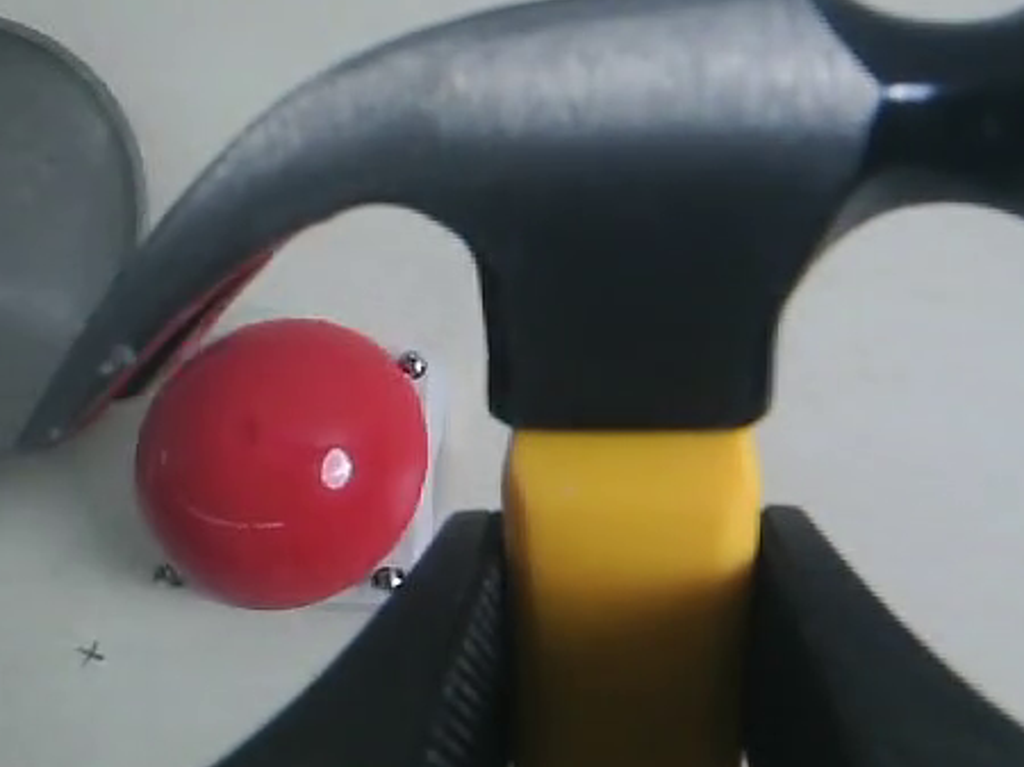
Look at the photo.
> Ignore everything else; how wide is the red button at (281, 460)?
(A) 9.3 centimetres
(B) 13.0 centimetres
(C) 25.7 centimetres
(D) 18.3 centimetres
A
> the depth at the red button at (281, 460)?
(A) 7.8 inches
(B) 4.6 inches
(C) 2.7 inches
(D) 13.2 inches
D
